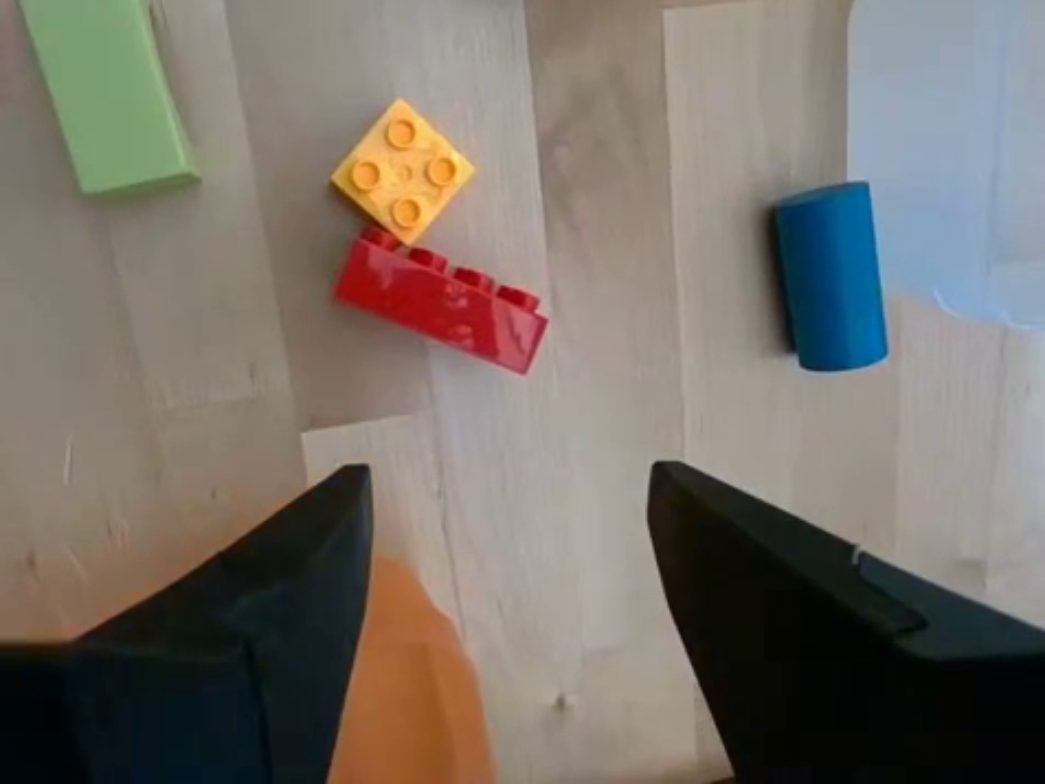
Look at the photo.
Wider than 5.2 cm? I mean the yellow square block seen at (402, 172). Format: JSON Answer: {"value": false}
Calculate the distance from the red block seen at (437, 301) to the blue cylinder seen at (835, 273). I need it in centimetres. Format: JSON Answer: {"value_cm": 14}
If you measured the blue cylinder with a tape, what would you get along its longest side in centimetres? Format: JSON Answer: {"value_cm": 6}
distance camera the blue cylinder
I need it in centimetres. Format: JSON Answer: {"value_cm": 24}
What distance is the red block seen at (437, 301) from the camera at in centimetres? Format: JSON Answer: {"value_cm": 21}
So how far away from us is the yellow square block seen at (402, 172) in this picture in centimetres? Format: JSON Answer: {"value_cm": 22}
